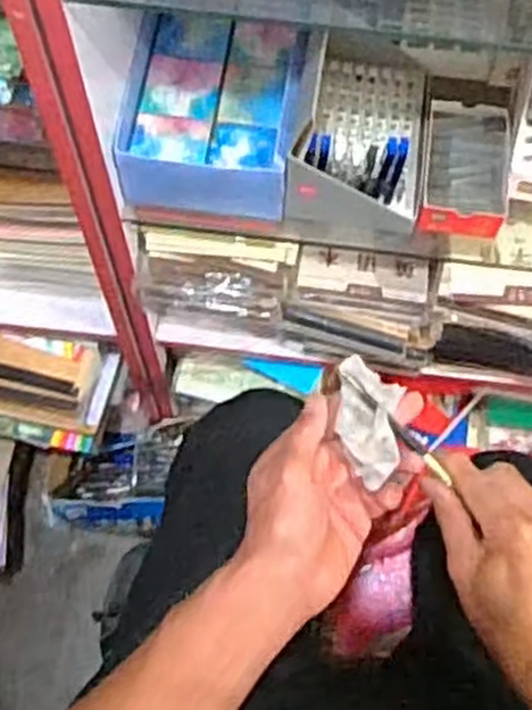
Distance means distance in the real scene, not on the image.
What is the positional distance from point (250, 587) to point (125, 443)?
27.51 inches

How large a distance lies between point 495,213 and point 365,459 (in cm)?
25.8

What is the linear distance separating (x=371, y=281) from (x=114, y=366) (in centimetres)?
39.0

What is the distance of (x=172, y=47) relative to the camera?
2.457 feet

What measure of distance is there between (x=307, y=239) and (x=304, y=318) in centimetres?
8.7

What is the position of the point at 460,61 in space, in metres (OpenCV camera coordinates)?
(0.181, -0.272, 0.772)

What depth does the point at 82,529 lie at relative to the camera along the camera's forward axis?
1273mm

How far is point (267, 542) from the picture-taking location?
55.4cm

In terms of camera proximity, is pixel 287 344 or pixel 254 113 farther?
pixel 287 344

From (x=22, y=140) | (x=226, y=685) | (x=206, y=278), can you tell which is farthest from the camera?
(x=206, y=278)

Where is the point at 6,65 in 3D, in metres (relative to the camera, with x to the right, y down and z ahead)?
(-0.170, -0.190, 0.556)

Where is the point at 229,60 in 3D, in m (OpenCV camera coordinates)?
(-0.033, -0.261, 0.746)

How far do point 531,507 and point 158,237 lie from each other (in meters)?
0.423

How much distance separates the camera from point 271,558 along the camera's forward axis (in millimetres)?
552

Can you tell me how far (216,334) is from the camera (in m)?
0.981

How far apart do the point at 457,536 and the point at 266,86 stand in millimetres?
406

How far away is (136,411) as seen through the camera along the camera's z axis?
1.206m

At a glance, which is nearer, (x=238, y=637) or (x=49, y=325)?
(x=238, y=637)

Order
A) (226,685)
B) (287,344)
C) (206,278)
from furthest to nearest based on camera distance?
1. (287,344)
2. (206,278)
3. (226,685)

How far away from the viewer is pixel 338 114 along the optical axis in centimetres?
75.2

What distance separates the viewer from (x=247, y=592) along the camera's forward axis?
549 mm

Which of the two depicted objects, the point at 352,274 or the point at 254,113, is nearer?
the point at 254,113

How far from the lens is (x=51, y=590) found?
1256 millimetres
